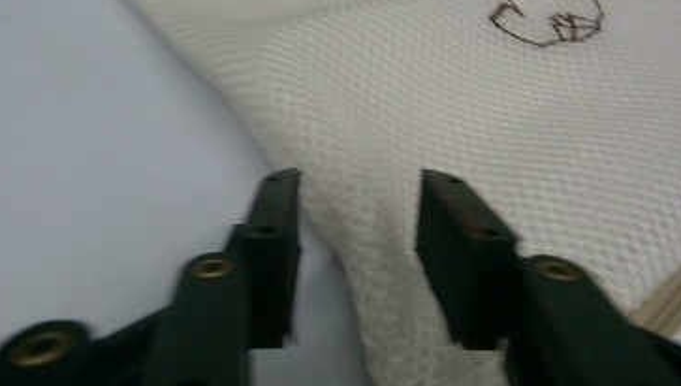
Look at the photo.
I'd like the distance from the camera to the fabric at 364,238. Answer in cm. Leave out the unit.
10.0

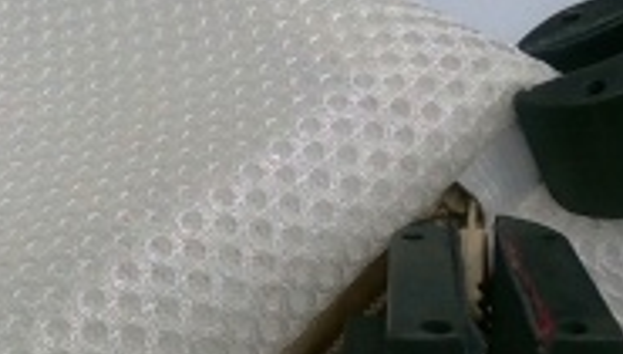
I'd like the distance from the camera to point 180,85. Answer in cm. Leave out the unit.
13.3

